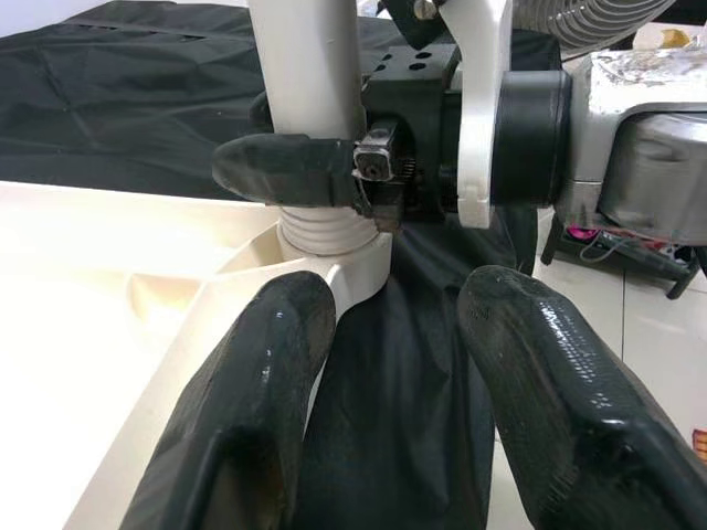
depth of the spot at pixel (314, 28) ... 6 inches
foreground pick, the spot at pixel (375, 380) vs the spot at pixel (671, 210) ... the spot at pixel (671, 210)
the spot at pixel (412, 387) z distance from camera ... 7 inches
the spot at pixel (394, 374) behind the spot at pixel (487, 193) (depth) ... 2 inches
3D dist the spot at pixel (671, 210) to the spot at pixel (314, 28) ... 5 inches
